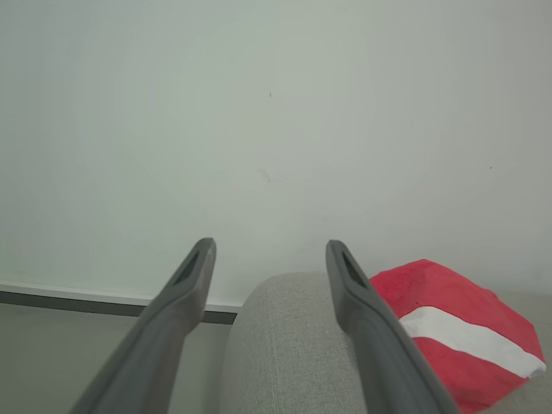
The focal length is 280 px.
Prompt: Give me the difference in range between the spot at <43, 55> and the spot at <541, 394>, the first being farther. Reply in plain English.
Response: It's 24.4 centimetres farther away.

Prompt: From where this photo was taken, how far away is the spot at <226, 251>? Reply in plain English.
Response: Maybe 68.2 centimetres.

Prompt: depth of the spot at <28, 280>
Reply in plain English.
Response: Somewhere near 65.5 centimetres.

Prompt: Estimate the camera's range to the spot at <187, 180>. Reply in plain English.
Response: 61.2 centimetres or so.

Prompt: the depth at the spot at <234, 218>? Reply in plain English.
Response: Estimated at 65.4 centimetres.

Prompt: Give me the depth of the spot at <513, 128>. Reply in plain English.
Response: The camera is 63.2 centimetres from the spot at <513, 128>.

